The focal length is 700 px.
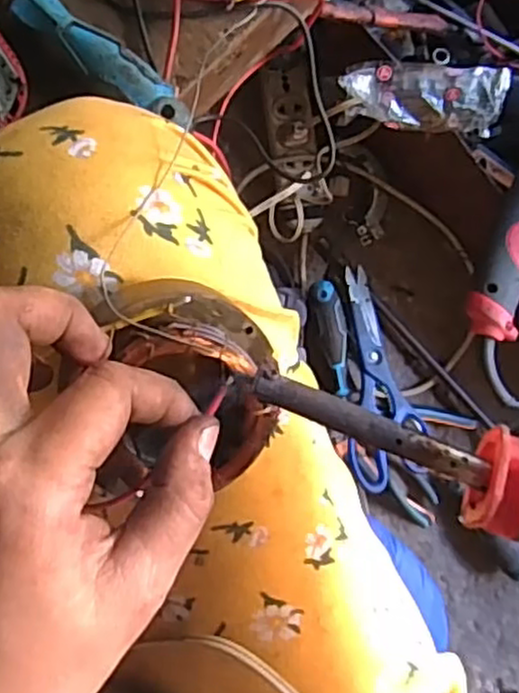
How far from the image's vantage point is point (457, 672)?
445 mm

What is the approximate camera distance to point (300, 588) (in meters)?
0.34

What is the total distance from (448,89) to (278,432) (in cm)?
37.6

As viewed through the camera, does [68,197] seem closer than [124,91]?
Yes

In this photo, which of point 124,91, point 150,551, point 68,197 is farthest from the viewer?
point 124,91

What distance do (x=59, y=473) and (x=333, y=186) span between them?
563 millimetres

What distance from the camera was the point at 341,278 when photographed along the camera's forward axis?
2.344ft

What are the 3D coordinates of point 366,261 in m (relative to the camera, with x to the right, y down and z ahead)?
(0.108, -0.089, 0.718)

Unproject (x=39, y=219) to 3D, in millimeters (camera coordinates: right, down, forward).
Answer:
(-82, -48, 253)

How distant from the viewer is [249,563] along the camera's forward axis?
1.046 feet

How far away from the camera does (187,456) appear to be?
0.719ft

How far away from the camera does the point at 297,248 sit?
0.70 metres

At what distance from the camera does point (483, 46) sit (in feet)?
1.99

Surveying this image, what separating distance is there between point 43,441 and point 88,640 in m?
0.06

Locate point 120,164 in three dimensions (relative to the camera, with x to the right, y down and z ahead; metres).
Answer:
(-0.054, -0.071, 0.261)

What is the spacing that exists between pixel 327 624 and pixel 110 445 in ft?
0.63

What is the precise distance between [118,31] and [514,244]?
36.0cm

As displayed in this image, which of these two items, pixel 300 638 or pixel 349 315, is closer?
pixel 300 638

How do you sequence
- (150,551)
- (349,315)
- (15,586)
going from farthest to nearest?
(349,315) → (150,551) → (15,586)

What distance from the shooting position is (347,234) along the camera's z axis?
71.1 centimetres

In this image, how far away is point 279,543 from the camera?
322 mm

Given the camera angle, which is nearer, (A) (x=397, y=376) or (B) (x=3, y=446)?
(B) (x=3, y=446)

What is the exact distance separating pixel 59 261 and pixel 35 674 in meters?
0.13
